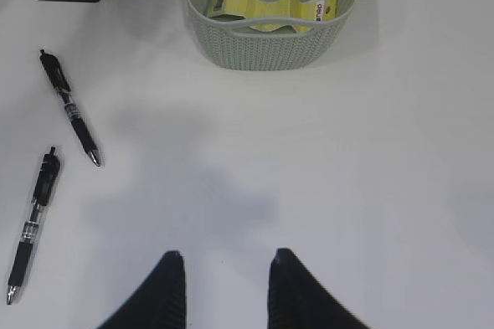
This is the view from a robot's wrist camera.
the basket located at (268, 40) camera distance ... 36.2 centimetres
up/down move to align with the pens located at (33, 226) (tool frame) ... Down 12.5 centimetres
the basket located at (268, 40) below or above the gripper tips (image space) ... Above
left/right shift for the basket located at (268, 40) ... Right 4.4 centimetres
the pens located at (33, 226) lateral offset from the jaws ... Left 17.0 centimetres
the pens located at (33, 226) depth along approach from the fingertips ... 22.8 centimetres
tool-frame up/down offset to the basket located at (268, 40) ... Up 3.1 centimetres
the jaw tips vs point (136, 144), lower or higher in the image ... Lower
